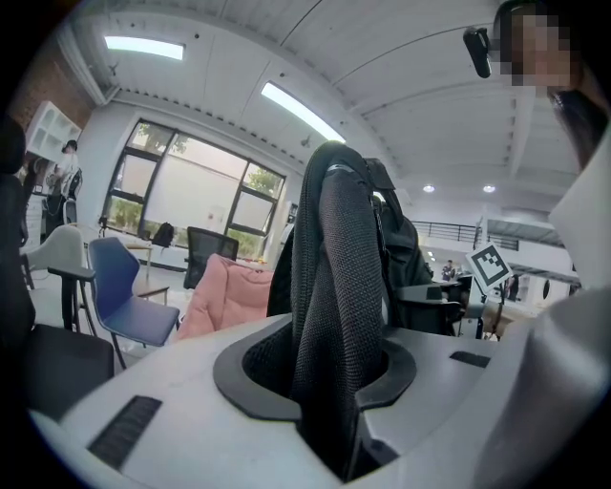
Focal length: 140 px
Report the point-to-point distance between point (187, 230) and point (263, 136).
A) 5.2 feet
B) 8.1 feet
B
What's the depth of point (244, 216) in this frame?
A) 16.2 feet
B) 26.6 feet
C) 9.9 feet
C
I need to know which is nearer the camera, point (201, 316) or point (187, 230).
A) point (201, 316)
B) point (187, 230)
A
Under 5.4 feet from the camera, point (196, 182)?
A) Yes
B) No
B
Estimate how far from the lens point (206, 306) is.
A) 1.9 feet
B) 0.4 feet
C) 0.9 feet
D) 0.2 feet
A
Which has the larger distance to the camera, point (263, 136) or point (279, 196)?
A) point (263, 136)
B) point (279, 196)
B
